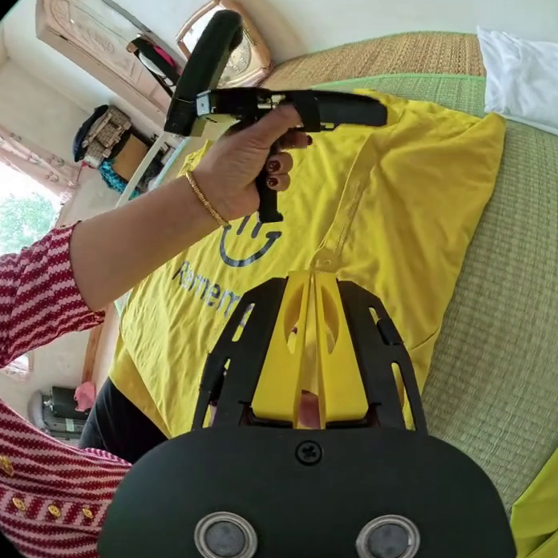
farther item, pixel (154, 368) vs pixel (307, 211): Pixel (154, 368).
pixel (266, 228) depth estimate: 35.5 centimetres.
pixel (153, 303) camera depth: 50.1 centimetres.
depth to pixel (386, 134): 27.0 centimetres.
